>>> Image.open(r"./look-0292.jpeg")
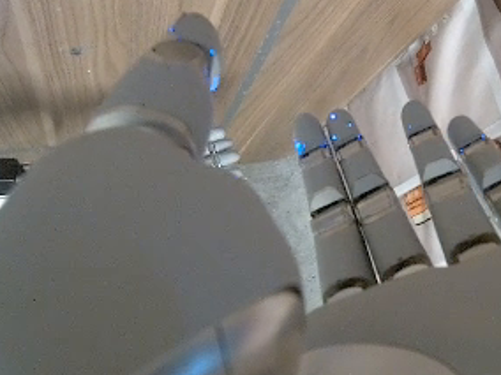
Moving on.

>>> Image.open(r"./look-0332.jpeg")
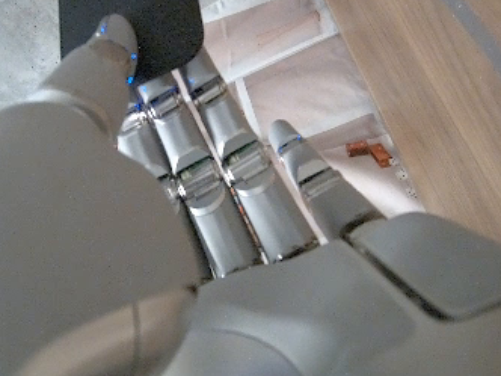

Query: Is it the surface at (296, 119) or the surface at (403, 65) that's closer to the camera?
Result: surface at (403, 65)
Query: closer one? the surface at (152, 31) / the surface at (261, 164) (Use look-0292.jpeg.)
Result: surface at (152, 31)
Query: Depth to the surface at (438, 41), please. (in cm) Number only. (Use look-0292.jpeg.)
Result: 56.3
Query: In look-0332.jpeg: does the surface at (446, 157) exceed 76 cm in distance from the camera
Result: No
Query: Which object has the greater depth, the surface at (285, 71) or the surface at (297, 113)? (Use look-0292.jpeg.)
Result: surface at (297, 113)
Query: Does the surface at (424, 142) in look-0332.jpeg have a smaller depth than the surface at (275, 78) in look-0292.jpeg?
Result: Yes
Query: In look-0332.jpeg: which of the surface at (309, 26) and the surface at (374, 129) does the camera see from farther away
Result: surface at (309, 26)
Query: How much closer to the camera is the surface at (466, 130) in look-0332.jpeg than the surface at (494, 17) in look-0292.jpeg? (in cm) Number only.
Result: 10.4
